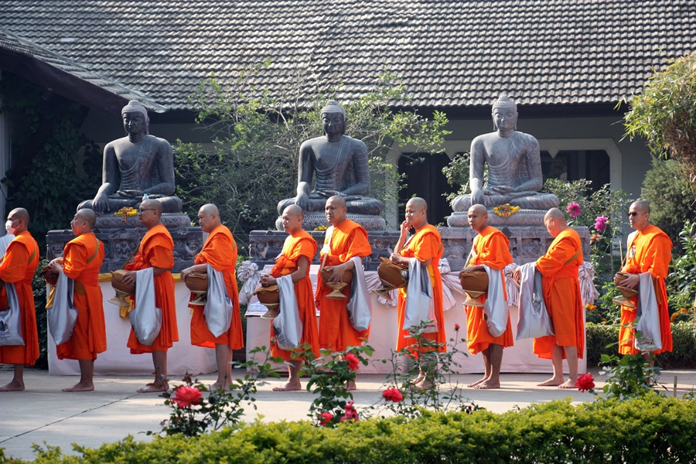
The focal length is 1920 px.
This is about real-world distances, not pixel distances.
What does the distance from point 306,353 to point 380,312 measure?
318 inches

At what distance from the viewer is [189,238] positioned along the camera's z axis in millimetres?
20172

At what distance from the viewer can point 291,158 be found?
90.2 feet

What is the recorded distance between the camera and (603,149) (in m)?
32.1

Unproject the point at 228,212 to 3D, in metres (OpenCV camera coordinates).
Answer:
(-1.76, -0.29, 28.28)

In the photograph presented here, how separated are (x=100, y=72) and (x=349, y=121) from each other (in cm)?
624

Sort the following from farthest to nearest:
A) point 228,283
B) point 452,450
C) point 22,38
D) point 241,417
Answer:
point 22,38 → point 228,283 → point 241,417 → point 452,450

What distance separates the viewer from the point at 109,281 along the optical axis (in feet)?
64.5

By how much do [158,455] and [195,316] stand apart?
8.03 meters

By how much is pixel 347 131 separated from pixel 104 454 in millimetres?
19026

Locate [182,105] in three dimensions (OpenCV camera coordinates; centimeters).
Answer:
(-266, -204, 3102)

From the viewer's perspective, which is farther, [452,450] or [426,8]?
[426,8]

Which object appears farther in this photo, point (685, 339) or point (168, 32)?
point (168, 32)

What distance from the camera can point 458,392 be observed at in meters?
16.9

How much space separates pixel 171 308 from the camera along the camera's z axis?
16.9 m

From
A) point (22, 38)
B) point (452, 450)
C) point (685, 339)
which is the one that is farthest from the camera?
point (22, 38)

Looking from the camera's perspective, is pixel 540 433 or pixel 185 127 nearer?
pixel 540 433

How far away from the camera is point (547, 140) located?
3192cm

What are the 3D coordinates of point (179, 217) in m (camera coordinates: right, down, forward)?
(-1.78, -0.15, 20.34)

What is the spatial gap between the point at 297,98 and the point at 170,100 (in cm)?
263

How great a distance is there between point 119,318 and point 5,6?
676 inches

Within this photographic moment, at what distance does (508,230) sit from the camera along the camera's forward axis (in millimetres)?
19406

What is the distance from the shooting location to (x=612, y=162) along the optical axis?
31641 mm
